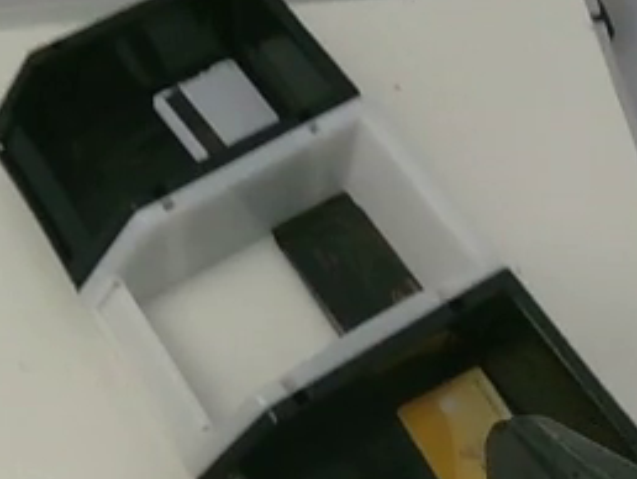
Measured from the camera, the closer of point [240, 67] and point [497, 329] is point [497, 329].
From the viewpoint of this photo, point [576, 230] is 61.3 centimeters away.
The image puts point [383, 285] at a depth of 55.4 centimeters.
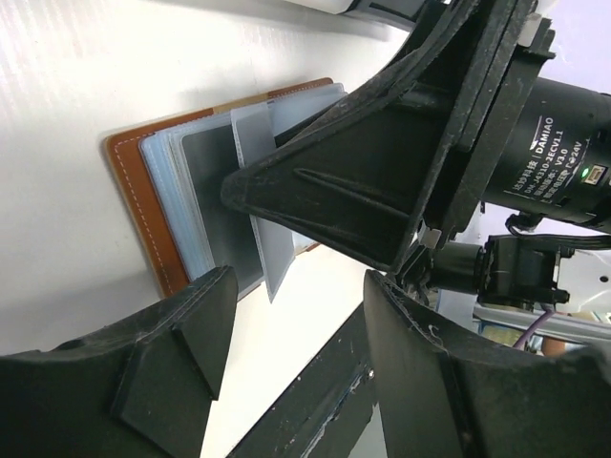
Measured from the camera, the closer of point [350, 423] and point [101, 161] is point [101, 161].
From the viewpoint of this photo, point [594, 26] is 52.4 centimeters away.
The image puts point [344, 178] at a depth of 14.8 centimeters.
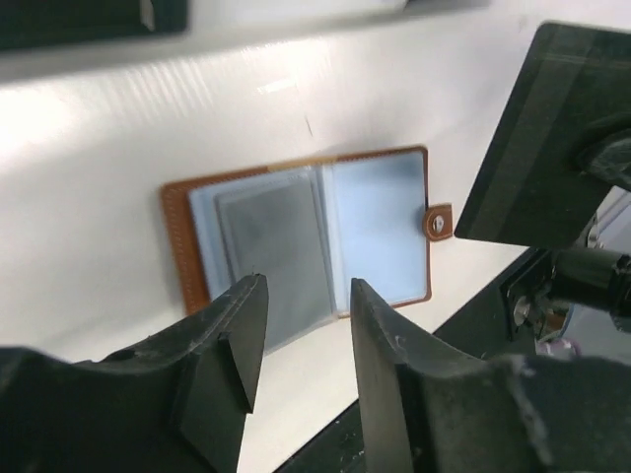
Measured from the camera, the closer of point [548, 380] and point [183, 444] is point [548, 380].
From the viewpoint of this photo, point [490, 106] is 31.1 centimeters away.
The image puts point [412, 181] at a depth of 24.3 centimeters.
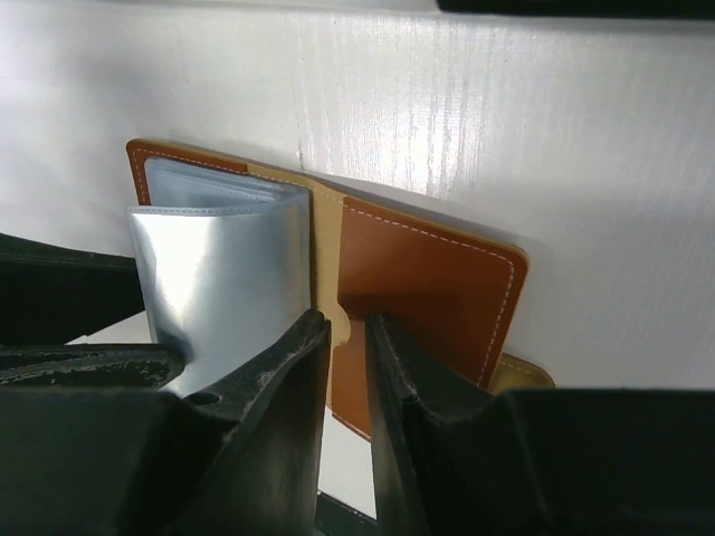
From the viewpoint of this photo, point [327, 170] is 14.6 centimeters away.
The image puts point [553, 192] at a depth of 11.4 centimeters.
